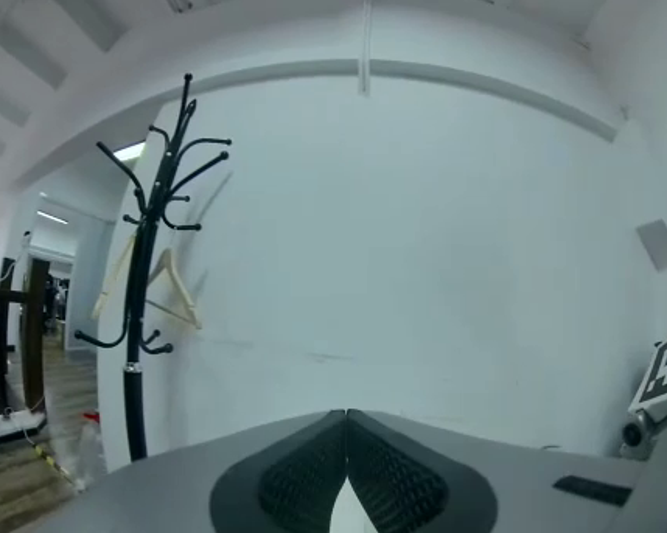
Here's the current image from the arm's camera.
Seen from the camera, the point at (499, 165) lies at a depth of 27.9 inches.
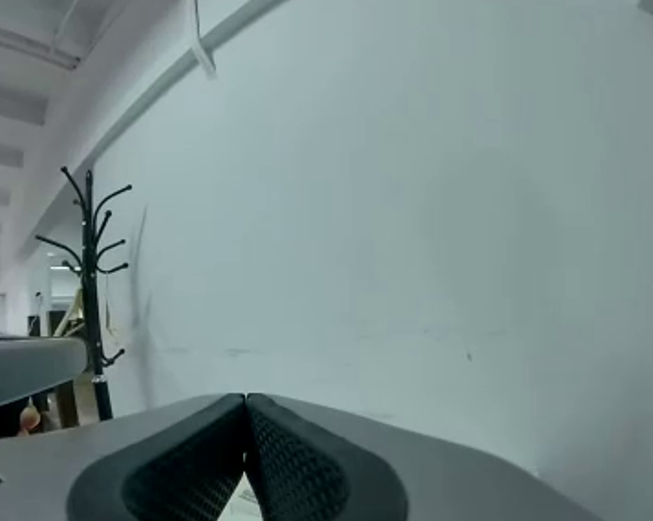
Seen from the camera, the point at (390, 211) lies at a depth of 24.0 inches.
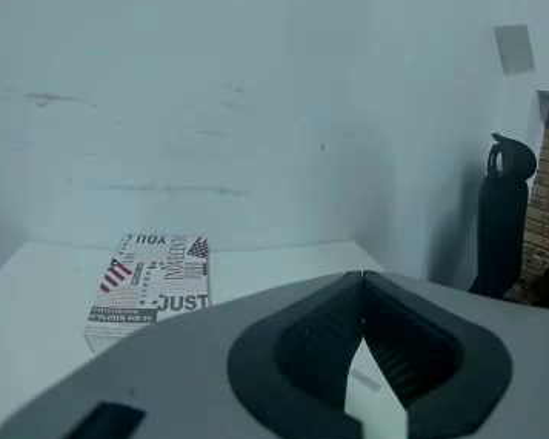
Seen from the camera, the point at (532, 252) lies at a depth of 27.7 inches.
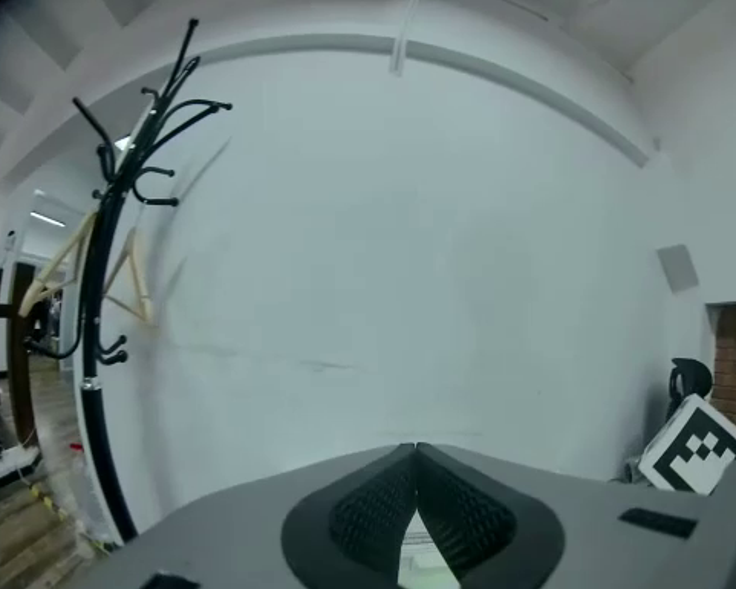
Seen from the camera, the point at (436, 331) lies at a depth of 20.1 inches.
